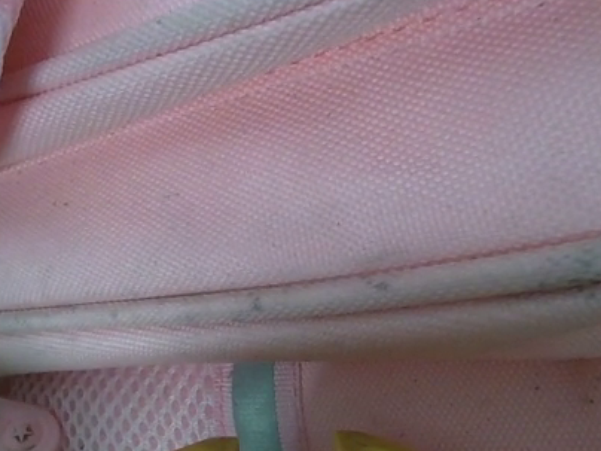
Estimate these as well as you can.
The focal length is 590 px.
<question>Please determine whether the surface at (112, 389) is closer to the camera than the surface at (76, 87). Yes or no?</question>
<answer>no</answer>
<question>How much distance separates the camera from the surface at (238, 24)? Roughly is fine.</question>
<answer>7cm</answer>
<question>How far off is the surface at (326, 262) from whoever took this picture? Roughly is fine.</question>
<answer>8cm</answer>
<question>Estimate the camera's range to the surface at (131, 218). Roughly is fine.</question>
<answer>9cm</answer>
<question>Give the depth of the surface at (26, 185) relative to the camera. Roughly is fine.</question>
<answer>10cm</answer>
